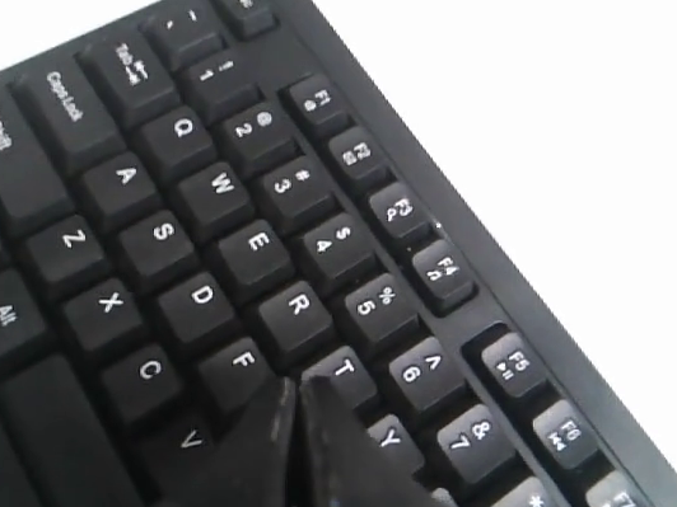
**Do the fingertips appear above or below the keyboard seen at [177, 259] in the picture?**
Below.

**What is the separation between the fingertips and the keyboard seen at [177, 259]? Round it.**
6 centimeters.

